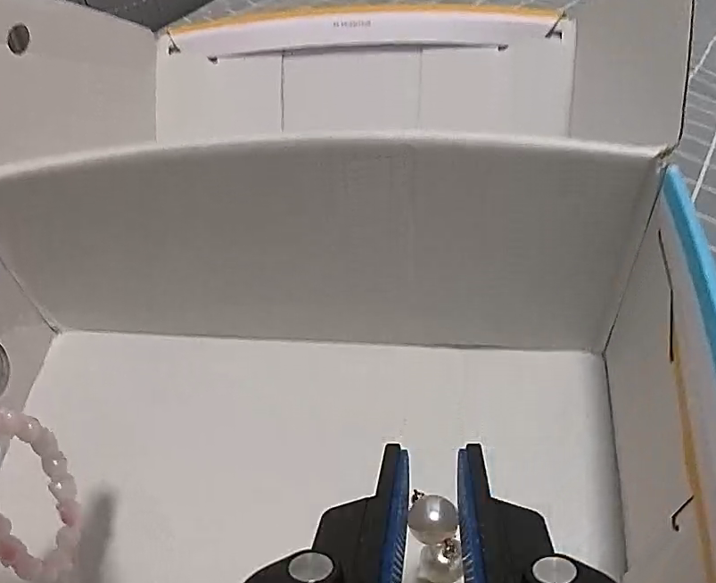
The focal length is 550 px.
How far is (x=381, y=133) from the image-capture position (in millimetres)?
189

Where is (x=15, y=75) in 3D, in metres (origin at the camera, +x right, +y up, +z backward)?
(-0.208, 0.129, -0.263)

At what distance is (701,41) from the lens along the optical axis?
0.549 meters

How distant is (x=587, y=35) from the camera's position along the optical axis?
0.327m

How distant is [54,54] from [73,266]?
152 mm

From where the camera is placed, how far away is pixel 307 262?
0.783 feet

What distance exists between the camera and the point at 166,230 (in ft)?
0.776

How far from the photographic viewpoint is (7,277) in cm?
27.0

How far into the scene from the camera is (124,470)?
247 millimetres

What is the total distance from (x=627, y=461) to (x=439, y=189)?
0.443 feet

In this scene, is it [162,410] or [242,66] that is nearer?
[162,410]

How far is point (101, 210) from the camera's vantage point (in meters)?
0.232

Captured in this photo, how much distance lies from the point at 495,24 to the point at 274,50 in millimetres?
172

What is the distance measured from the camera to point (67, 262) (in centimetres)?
26.2

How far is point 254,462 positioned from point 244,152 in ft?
0.446

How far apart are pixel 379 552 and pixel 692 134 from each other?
46.2 centimetres

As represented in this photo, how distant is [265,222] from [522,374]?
13.8 centimetres

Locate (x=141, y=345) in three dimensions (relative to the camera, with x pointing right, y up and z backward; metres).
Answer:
(-0.125, -0.029, -0.296)

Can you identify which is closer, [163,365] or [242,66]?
[163,365]

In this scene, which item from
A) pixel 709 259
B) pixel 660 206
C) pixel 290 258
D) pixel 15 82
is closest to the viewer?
pixel 709 259

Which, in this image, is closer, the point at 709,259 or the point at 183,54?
the point at 709,259

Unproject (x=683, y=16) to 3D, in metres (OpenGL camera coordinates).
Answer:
(0.115, 0.106, -0.159)

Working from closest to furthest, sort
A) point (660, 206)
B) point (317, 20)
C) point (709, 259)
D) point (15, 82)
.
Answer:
1. point (709, 259)
2. point (660, 206)
3. point (15, 82)
4. point (317, 20)
